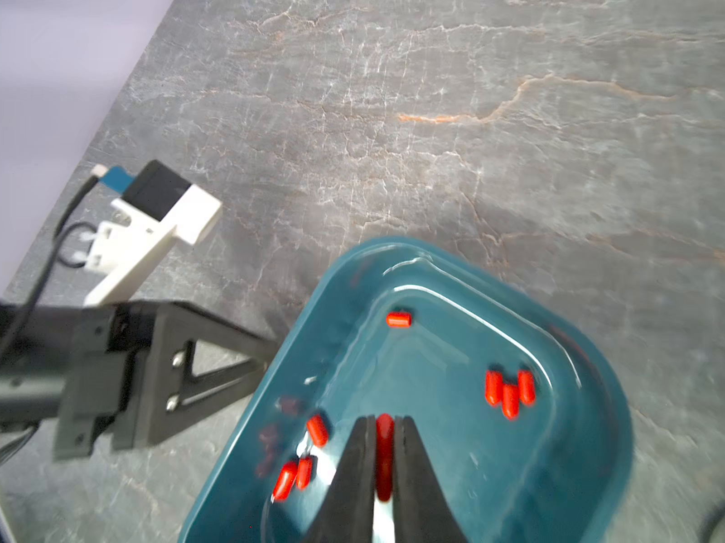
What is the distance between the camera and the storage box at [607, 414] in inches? About 5.1 inches.
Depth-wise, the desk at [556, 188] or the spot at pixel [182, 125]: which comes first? The desk at [556, 188].
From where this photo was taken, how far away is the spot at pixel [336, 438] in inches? About 8.9 inches.
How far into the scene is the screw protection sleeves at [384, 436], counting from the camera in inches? About 3.4 inches.
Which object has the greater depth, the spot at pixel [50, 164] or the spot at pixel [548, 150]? The spot at pixel [50, 164].
